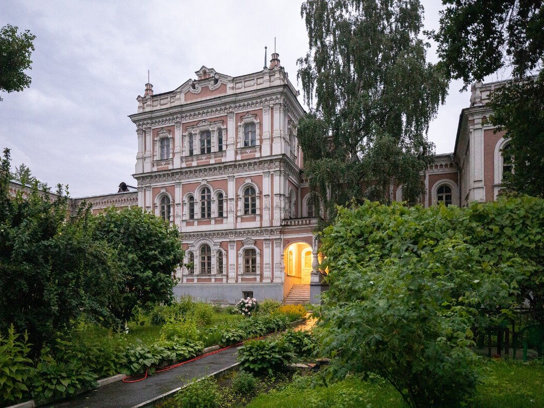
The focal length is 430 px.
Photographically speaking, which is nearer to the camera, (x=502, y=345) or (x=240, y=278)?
(x=502, y=345)

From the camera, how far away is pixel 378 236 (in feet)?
31.1

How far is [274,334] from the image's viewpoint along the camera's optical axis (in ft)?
43.2

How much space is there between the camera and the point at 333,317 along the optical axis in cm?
482

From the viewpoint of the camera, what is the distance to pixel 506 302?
601cm

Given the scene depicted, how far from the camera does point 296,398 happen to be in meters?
7.06

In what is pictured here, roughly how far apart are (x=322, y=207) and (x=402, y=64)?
32.0ft

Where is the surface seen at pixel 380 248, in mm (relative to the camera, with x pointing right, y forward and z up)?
(2416, 9707, -982)

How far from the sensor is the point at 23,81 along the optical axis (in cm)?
1687

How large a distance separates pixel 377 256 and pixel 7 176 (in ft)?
23.9

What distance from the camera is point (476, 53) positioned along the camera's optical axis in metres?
11.0

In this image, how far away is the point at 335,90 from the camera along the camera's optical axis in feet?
82.7

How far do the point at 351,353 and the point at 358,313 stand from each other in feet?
2.07

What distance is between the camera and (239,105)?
3111 centimetres

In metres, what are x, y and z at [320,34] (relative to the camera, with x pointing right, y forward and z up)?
(2.87, 25.84, 10.05)

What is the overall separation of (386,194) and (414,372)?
19586 millimetres

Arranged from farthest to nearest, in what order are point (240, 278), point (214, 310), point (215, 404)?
point (240, 278) > point (214, 310) > point (215, 404)

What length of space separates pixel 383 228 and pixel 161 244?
29.0 feet

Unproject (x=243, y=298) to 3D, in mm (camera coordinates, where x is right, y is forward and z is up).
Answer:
(-1922, 29589, -6431)

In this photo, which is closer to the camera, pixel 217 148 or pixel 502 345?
pixel 502 345

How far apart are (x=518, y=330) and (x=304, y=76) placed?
62.3 feet

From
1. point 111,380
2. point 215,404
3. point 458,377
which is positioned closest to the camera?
point 458,377

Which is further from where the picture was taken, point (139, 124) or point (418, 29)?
point (139, 124)
